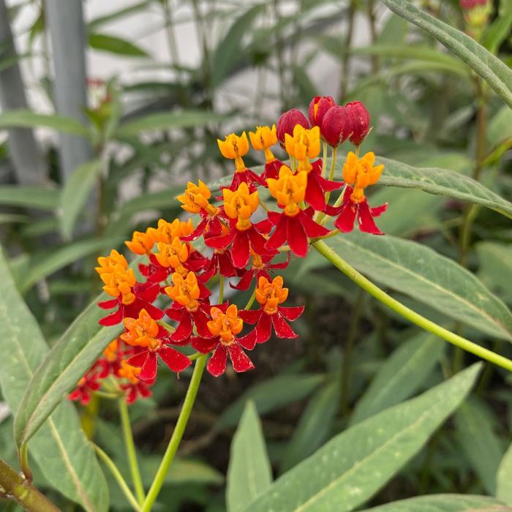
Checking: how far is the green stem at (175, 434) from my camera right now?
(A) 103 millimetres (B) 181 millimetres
(B) 181 millimetres
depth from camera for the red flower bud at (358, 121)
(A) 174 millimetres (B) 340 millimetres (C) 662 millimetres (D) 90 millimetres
(A) 174 millimetres
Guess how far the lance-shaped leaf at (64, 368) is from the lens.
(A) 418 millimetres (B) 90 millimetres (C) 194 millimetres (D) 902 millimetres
(C) 194 millimetres
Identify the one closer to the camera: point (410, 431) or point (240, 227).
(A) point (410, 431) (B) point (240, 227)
(B) point (240, 227)
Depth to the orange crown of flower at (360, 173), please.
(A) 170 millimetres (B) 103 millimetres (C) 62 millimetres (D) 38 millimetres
(A) 170 millimetres
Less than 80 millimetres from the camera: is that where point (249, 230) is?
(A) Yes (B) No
(B) No
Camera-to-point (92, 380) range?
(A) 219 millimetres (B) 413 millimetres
(A) 219 millimetres
